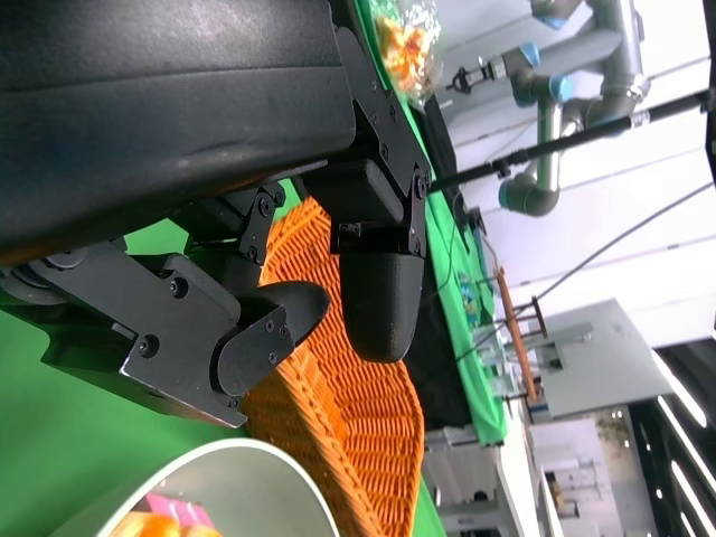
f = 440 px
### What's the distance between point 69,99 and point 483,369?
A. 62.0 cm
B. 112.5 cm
B

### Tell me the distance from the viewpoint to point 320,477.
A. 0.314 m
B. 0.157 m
A

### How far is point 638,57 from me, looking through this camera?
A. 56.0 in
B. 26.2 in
A

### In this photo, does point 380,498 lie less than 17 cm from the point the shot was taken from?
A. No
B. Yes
A

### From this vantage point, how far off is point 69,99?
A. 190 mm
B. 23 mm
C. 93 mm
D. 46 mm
D

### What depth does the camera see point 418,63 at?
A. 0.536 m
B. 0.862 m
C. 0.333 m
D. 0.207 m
B

